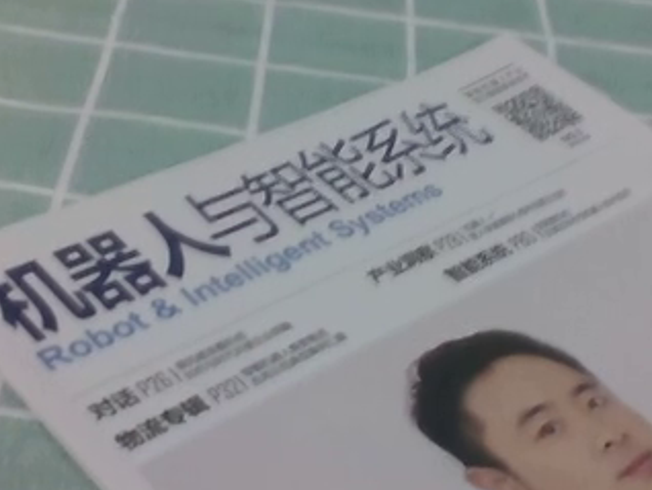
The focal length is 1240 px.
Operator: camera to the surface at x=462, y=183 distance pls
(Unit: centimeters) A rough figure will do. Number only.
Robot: 36
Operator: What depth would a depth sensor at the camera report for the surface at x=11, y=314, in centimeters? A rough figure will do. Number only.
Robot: 29
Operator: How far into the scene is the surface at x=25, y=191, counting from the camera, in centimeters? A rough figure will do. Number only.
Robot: 33
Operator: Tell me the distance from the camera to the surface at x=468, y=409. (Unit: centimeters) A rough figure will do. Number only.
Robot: 29
